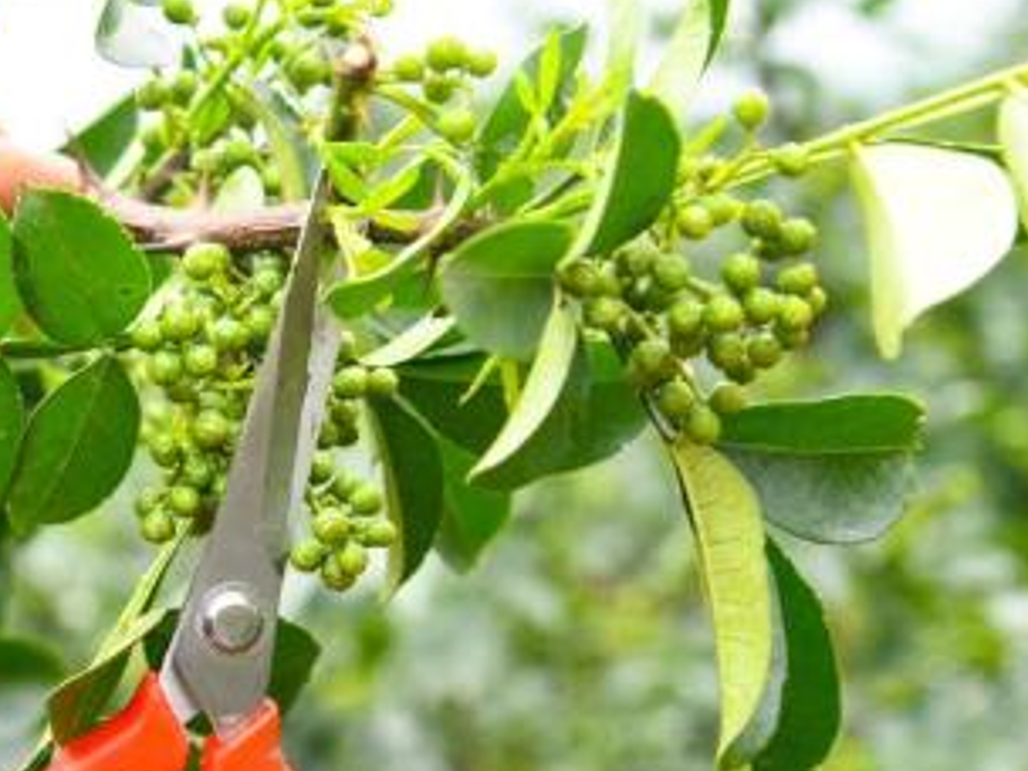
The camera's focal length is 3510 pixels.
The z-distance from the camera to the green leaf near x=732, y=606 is 52.8 centimetres.
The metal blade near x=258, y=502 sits 55.9 centimetres from the camera.
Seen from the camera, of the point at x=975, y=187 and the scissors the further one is the scissors.
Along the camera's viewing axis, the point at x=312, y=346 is 54.9 centimetres out.
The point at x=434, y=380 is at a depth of 58.4 centimetres.
